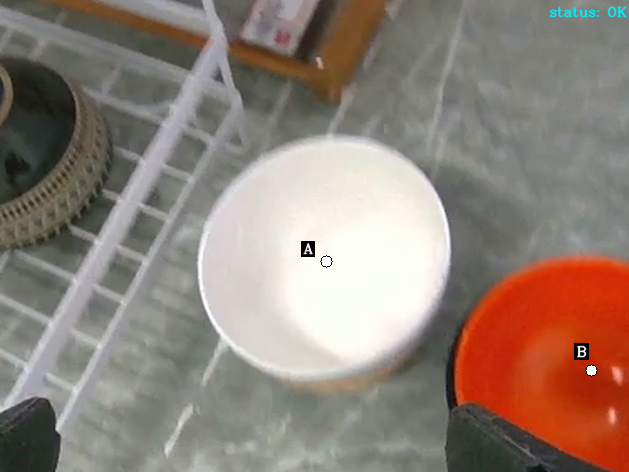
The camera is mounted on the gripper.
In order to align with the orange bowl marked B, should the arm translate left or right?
Hmm, right.

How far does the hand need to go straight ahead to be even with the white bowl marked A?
170 millimetres.

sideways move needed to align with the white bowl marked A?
Maybe 29 millimetres right.

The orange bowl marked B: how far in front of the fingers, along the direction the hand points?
About 104 millimetres along the axis.

